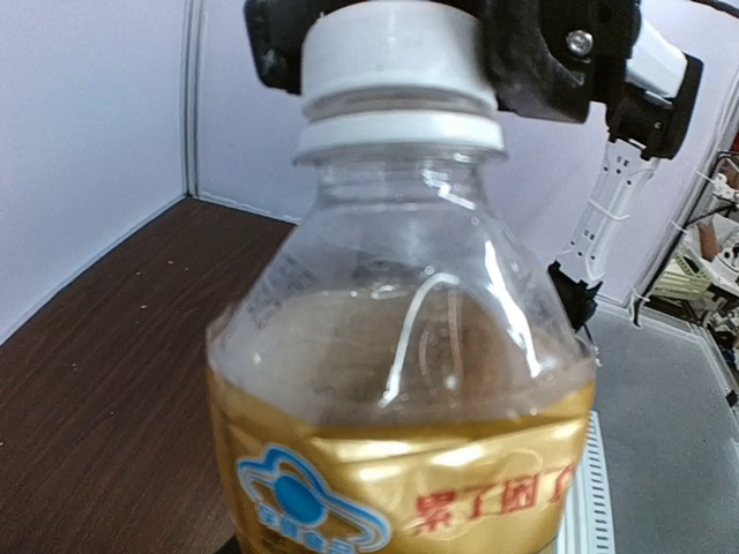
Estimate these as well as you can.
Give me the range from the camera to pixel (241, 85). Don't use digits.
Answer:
Sixty-six centimetres.
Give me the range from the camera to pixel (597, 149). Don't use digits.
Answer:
Sixty centimetres.
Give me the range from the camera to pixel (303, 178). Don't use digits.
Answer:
Seventy-five centimetres.
